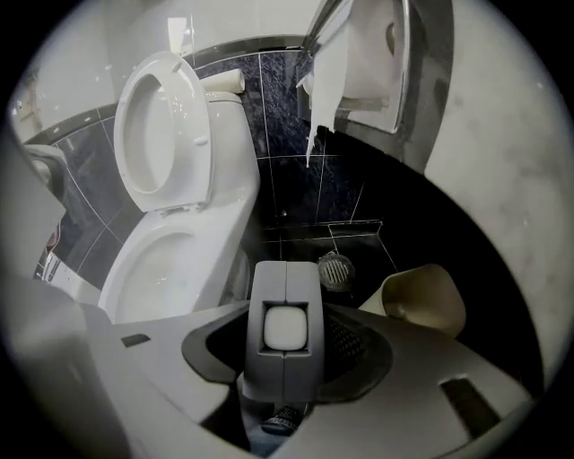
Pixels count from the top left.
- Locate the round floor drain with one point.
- column 335, row 268
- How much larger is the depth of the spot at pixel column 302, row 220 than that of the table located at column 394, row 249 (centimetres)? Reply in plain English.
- I don't see the table anywhere in the frame.
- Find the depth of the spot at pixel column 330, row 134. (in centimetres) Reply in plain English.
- The estimated depth of the spot at pixel column 330, row 134 from the camera is 45.8 cm.
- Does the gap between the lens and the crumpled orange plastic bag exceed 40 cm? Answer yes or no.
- This photo doesn't show any crumpled orange plastic bag.
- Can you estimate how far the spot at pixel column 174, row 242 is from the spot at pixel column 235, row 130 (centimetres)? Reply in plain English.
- The vector from the spot at pixel column 235, row 130 to the spot at pixel column 174, row 242 has a length of 38.9 cm.
